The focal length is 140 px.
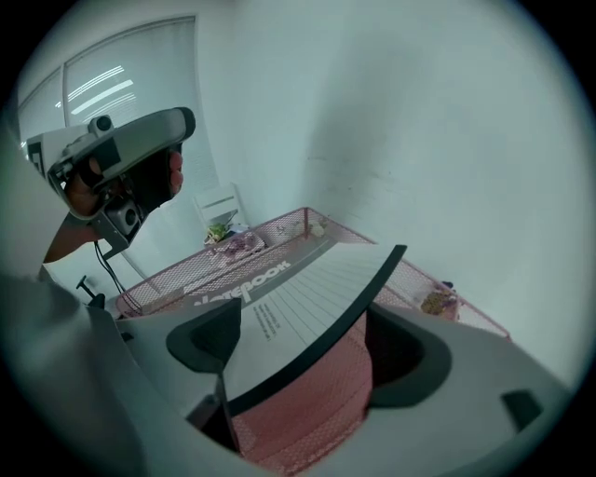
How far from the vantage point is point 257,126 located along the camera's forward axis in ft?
1.92

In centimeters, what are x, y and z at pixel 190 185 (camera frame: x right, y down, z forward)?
(-81.4, -38.0, 87.6)

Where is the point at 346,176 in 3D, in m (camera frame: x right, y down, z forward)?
(0.145, -0.178, 0.390)

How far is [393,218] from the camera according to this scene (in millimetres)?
328

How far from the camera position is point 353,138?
12.84 inches

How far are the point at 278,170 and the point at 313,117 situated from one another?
0.28 m

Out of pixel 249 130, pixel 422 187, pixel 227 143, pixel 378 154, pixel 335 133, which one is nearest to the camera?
pixel 422 187

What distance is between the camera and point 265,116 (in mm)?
521

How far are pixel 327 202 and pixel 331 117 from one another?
274 millimetres

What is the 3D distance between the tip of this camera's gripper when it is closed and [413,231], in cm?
36.0

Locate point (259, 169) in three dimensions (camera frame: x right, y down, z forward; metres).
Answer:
(-0.217, -0.374, 0.726)

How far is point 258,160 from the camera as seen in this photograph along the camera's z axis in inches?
27.65

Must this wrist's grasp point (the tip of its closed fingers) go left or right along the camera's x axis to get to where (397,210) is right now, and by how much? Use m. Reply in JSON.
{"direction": "right", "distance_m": 0.258}

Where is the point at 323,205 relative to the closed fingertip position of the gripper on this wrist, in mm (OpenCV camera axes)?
(99, -165, 394)

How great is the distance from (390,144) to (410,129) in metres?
0.06

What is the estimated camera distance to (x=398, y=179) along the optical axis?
28.3 cm

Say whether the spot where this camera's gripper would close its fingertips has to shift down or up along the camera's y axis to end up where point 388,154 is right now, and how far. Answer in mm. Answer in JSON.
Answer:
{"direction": "up", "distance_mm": 250}

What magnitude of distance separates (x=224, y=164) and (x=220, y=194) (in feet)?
0.78

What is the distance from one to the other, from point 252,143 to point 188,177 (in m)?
0.59

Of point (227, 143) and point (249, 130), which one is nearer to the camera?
point (249, 130)

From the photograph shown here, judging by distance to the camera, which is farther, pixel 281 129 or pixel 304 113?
pixel 281 129

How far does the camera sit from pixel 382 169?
0.30 m

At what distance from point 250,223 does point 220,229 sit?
0.781 ft

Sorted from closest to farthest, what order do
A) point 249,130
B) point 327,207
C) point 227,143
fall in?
point 327,207 → point 249,130 → point 227,143

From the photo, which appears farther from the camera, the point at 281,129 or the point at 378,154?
the point at 281,129

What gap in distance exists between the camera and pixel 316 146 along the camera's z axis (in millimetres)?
426

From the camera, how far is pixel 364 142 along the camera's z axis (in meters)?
0.31
